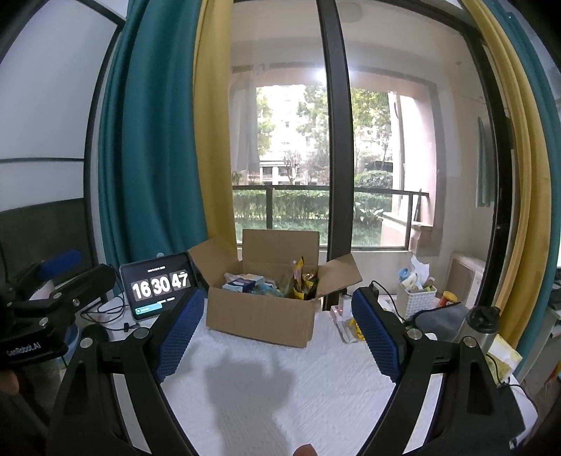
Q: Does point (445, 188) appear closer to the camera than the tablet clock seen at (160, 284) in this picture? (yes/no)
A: No.
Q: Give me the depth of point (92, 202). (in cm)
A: The depth is 53.6 cm.
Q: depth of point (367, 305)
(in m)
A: Depth: 0.097 m.
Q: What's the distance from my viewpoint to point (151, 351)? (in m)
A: Roughly 0.066 m.
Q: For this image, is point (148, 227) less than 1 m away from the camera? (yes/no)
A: Yes.
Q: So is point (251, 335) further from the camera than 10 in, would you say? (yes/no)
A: Yes.
